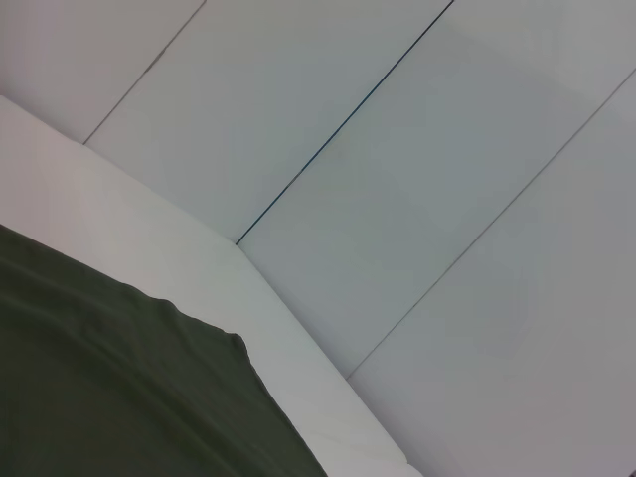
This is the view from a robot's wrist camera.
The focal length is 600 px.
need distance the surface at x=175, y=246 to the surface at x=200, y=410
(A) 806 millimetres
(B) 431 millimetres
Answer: (B) 431 millimetres
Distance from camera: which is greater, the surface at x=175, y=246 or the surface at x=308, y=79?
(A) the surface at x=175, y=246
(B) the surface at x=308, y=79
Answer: (B) the surface at x=308, y=79
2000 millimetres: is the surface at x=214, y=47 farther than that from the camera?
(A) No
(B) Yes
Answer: (A) No
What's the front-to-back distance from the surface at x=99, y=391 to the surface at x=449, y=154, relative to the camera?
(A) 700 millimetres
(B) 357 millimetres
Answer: (A) 700 millimetres
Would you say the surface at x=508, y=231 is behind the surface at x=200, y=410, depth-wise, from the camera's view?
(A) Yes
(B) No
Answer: (A) Yes
